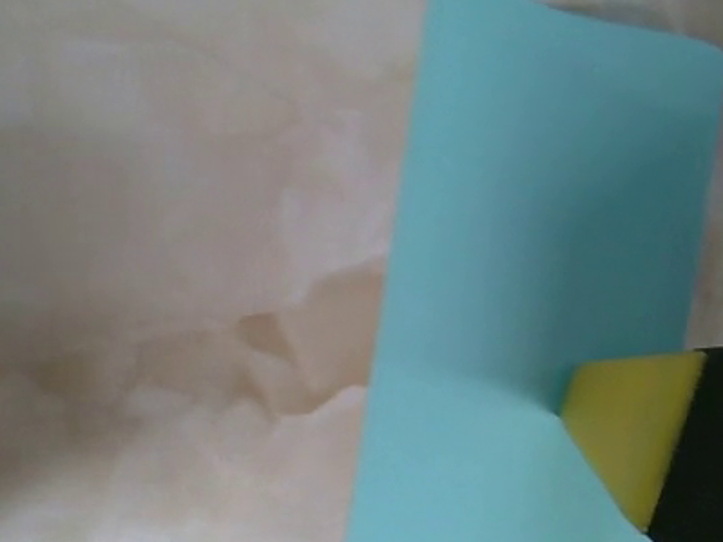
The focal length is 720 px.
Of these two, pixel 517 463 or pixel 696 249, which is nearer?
pixel 517 463

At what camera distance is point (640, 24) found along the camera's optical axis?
0.669 ft

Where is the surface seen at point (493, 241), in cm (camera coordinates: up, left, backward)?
(0.6, -3.0, -16.9)

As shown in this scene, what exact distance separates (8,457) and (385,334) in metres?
0.077

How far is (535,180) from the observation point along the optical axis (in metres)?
0.178

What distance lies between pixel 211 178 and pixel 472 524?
10.5cm

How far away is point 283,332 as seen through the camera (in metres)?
0.131

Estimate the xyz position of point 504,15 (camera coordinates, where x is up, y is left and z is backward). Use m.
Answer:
(0.056, -0.031, -0.167)

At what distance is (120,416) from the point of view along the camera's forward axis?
0.361 feet

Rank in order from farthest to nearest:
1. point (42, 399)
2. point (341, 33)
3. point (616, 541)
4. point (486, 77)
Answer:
1. point (616, 541)
2. point (486, 77)
3. point (341, 33)
4. point (42, 399)

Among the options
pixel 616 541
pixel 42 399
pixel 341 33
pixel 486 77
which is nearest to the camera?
pixel 42 399

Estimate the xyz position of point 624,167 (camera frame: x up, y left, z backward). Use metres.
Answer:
(0.027, -0.069, -0.203)

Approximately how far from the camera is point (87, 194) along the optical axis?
10.6cm

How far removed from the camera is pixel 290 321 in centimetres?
13.2

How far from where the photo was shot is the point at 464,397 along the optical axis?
166 mm

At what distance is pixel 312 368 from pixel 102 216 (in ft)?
0.164

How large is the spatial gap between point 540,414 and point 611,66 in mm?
91

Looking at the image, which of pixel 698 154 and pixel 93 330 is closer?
pixel 93 330

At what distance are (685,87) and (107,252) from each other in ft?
0.594

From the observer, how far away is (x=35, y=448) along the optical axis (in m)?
0.101

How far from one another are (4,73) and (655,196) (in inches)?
6.99

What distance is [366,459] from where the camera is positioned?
0.146 metres

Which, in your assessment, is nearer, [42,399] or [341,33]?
[42,399]
